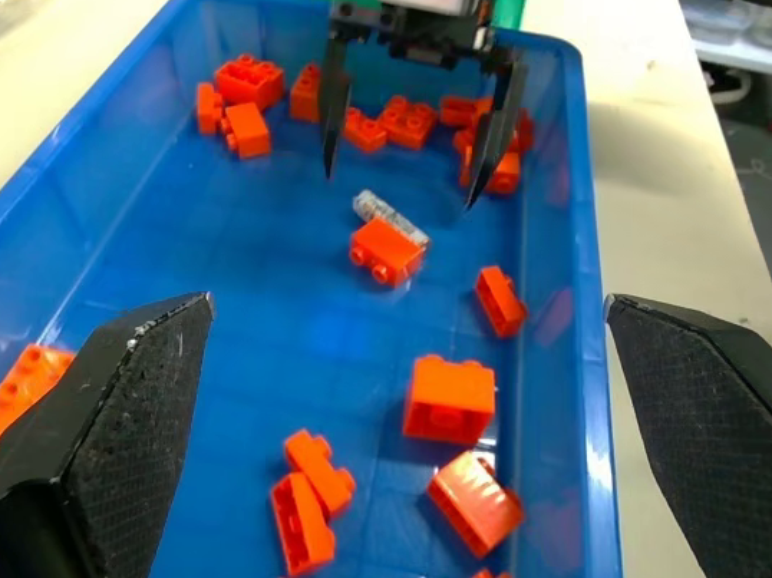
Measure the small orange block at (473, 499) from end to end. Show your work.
True span: about 3.1 cm
Edges: (444, 466), (505, 536)
Apparent span = sqrt((505 - 444)^2 + (536 - 466)^2) = 93 px
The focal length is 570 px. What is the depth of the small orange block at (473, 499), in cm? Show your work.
Distance from the camera = focal length * true span / apparent span = 570 * 3.1 / 93 = 19.0 cm
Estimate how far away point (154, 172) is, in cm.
31.3
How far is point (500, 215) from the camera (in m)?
0.31
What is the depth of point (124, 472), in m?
0.07
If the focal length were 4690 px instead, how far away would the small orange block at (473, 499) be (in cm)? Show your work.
Distance from the camera = focal length * true span / apparent span = 4690 * 3.1 / 93 = 156.3 cm
